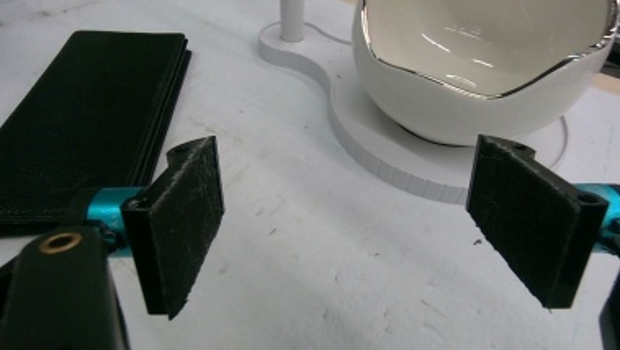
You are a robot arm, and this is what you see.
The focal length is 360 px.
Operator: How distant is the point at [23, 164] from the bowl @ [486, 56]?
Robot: 28.9cm.
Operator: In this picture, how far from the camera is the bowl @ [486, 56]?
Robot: 23.7cm.
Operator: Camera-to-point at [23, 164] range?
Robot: 19.8cm.
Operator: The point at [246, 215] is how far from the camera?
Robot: 19.8cm.
